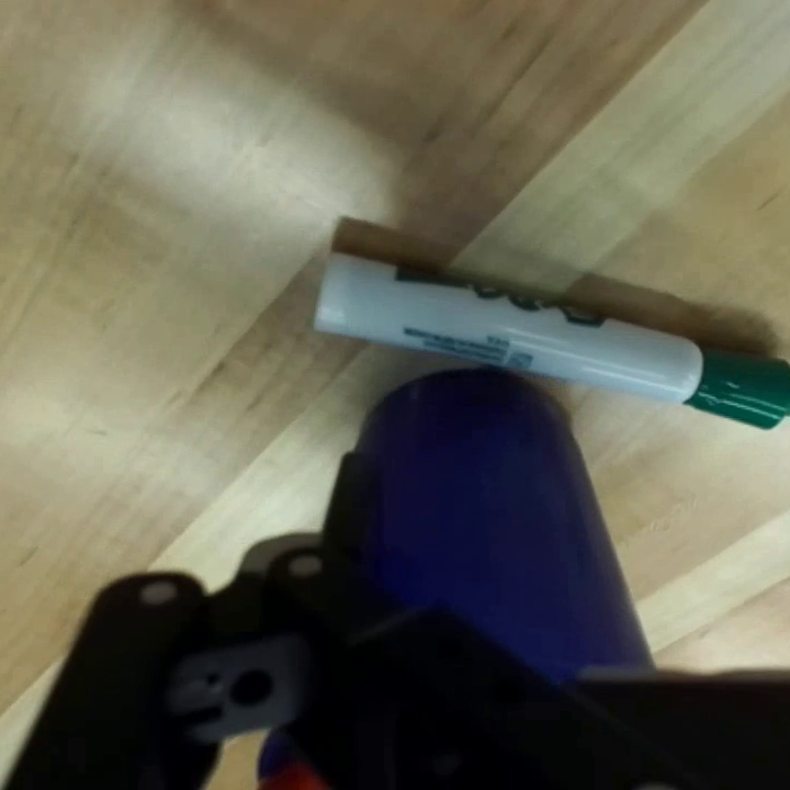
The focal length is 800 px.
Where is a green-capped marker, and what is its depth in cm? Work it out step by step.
Position in the image: (748, 391)
Edges: (737, 421), (756, 356)
Apparent span = √((756 − 737)² + (421 − 356)²) = 68 px
True span ≈ 1.7 cm
Depth = focal length × true span ÷ apparent span = 800 × 1.7 ÷ 68 = 20.0 cm
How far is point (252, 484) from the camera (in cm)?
24.0
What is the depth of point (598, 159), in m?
0.177
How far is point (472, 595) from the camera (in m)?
0.144
